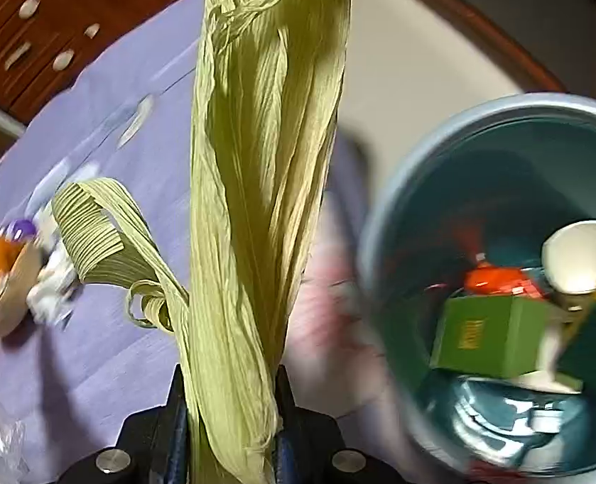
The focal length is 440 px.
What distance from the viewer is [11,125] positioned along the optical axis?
127.3cm

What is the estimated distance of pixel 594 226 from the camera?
0.291 m

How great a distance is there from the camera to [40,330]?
293 millimetres

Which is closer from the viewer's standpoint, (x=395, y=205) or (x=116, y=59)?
(x=395, y=205)

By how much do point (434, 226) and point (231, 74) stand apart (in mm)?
246

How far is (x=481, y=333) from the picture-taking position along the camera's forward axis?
299 millimetres

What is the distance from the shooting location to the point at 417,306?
32.5 centimetres

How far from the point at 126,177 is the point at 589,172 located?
341 mm

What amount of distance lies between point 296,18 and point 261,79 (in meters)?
0.018

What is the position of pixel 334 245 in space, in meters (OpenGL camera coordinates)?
(0.018, -0.002, -0.214)

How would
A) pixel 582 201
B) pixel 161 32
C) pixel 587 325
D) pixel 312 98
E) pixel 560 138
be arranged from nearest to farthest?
pixel 312 98 < pixel 587 325 < pixel 560 138 < pixel 582 201 < pixel 161 32

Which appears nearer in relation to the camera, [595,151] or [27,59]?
[595,151]

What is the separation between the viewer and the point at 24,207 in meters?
0.392

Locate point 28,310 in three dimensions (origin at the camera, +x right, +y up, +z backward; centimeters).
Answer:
(-20.9, -5.2, -29.0)

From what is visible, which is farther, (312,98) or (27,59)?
(27,59)

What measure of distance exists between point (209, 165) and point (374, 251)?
178mm

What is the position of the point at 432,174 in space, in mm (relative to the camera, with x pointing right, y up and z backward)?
(88, 44, -273)

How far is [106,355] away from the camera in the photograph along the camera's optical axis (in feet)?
0.805

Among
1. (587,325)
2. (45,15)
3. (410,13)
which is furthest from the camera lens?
(45,15)

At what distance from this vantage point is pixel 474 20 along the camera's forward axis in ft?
2.304

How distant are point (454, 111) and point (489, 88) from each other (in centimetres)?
9.0

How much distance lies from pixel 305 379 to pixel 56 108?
469 mm

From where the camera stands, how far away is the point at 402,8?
94.5 centimetres
